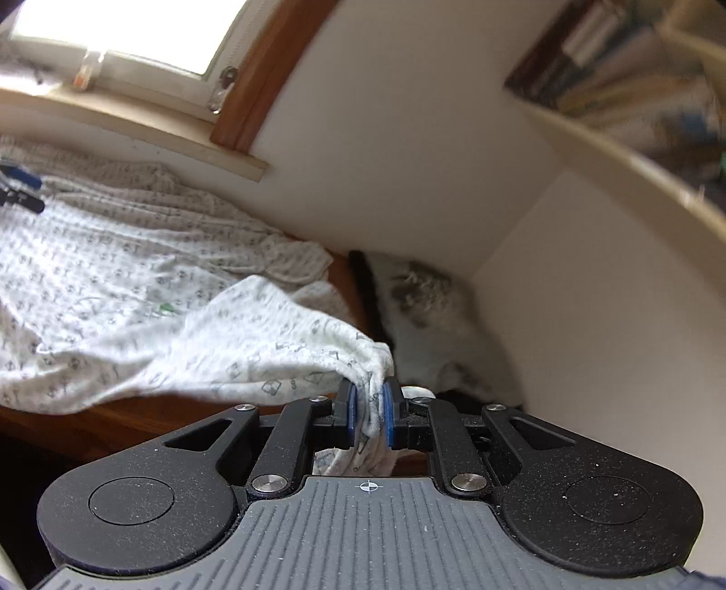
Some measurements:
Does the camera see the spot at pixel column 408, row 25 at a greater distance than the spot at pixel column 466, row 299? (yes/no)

No.

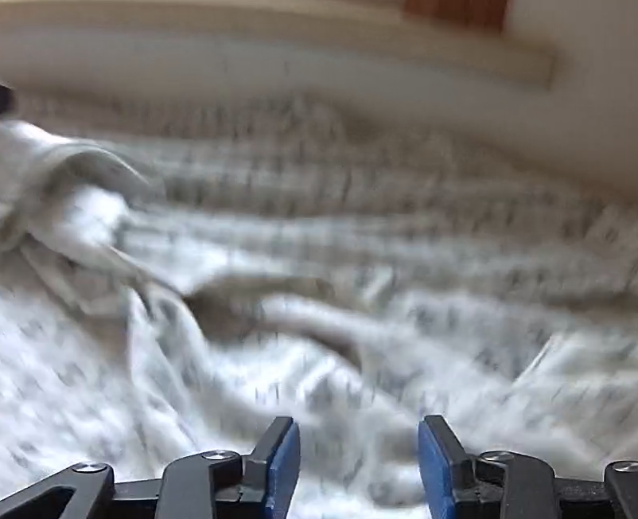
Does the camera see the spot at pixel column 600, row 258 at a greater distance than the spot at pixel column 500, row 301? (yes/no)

Yes.

